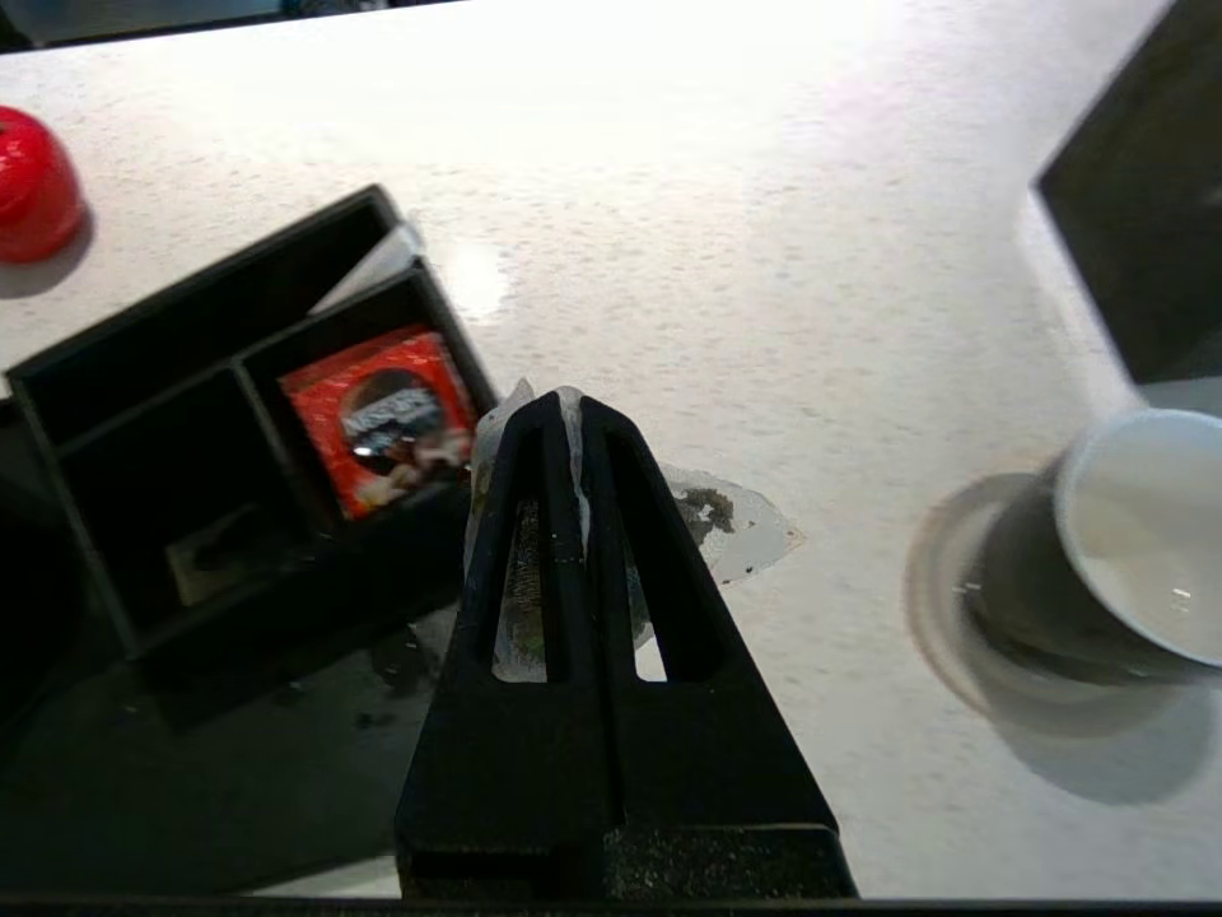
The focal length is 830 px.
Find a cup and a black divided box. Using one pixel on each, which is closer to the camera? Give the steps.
Cup: at (1151, 482), depth: about 28.5 cm
Black divided box: at (195, 549), depth: about 36.7 cm
Compare the depths: 28.5 < 36.7
Closer to the camera: cup
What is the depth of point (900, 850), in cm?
32.7
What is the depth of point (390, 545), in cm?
33.2
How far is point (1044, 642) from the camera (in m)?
0.313
